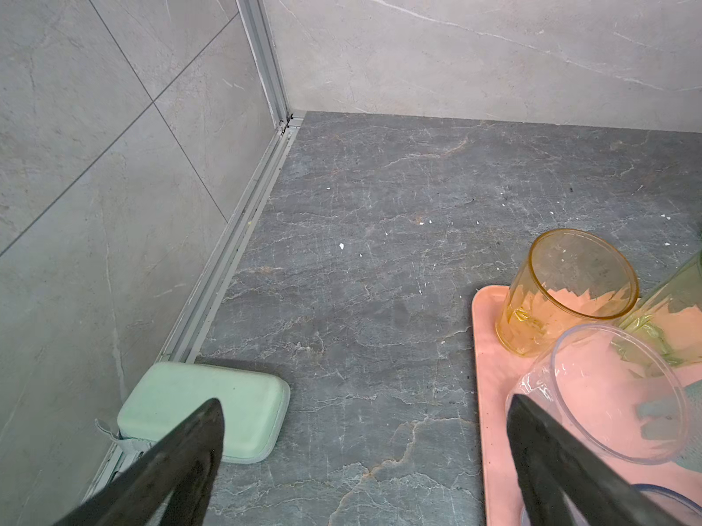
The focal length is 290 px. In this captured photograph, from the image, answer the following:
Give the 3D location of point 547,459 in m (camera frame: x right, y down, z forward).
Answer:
(0.048, 0.045, 0.072)

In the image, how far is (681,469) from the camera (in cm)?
27.6

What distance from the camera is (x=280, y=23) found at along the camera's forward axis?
0.546 metres

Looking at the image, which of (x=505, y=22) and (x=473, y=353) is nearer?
(x=473, y=353)

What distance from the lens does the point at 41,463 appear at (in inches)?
12.58

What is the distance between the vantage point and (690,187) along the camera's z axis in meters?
0.442

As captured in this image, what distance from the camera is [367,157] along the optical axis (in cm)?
54.6

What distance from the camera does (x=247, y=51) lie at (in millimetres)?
543

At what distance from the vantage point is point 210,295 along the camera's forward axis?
1.469 feet

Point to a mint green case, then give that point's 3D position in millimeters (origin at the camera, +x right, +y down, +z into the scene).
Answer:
(207, 384), at (-150, 119, 326)

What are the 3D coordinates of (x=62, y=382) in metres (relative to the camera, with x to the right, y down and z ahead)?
(-0.295, 0.114, 0.325)

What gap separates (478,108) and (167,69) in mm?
538

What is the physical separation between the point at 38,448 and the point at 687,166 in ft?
3.112

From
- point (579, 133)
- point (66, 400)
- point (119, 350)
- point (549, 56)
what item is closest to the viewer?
point (66, 400)

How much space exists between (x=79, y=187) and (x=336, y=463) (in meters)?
0.369

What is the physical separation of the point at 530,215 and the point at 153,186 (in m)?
0.540

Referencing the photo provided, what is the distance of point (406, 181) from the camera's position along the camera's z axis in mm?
504

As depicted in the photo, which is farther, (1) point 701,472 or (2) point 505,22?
(2) point 505,22
